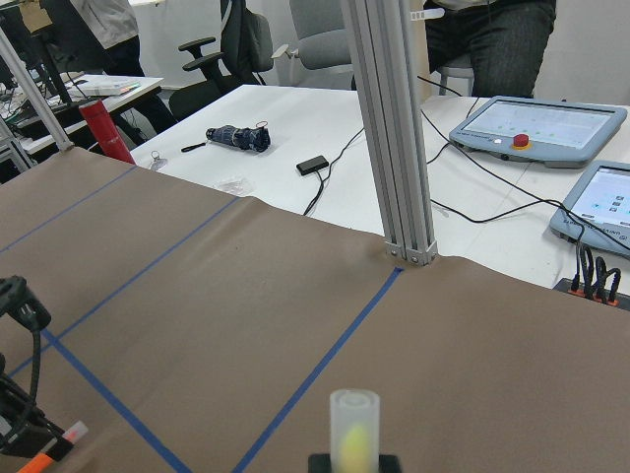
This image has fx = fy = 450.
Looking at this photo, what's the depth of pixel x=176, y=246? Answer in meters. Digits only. 0.811
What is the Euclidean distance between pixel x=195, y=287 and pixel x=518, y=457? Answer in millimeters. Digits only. 492
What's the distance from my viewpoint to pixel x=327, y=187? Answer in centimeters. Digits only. 104.2
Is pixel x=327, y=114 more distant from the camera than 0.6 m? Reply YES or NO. YES.
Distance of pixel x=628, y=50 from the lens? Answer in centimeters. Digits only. 199.1
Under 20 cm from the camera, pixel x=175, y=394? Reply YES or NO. NO.
